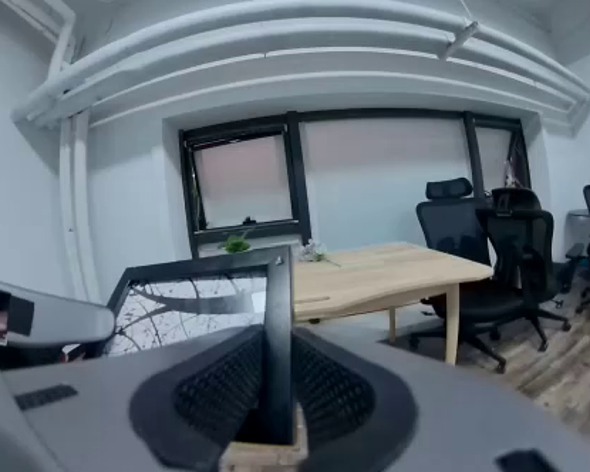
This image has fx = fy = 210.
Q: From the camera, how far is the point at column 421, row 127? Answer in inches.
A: The depth is 64.2 in.
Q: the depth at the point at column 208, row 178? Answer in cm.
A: Depth: 168.7 cm.
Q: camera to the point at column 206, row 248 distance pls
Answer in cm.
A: Close to 166.8 cm.
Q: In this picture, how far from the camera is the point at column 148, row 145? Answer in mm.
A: I'd say 1239 mm.
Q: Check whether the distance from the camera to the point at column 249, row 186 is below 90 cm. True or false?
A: False
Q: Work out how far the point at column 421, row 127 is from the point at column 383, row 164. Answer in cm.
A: It's about 53.8 cm.
